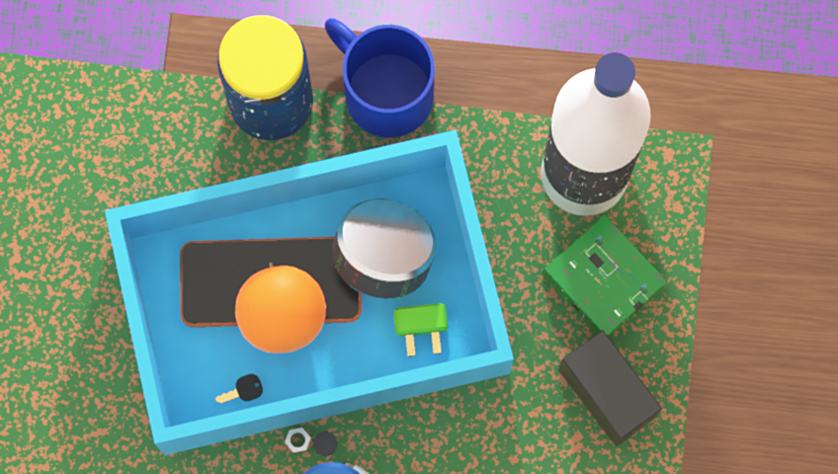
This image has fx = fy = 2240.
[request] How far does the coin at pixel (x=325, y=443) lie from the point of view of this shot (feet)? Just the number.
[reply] 6.2
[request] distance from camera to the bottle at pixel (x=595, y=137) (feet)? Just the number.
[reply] 5.7
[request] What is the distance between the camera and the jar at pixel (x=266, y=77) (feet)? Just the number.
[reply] 6.0
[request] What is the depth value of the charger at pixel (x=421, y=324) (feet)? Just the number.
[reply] 6.2
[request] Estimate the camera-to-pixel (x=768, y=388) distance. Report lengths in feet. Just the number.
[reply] 6.2
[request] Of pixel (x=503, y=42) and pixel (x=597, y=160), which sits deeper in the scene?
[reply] pixel (x=503, y=42)
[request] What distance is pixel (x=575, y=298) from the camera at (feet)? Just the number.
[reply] 6.2
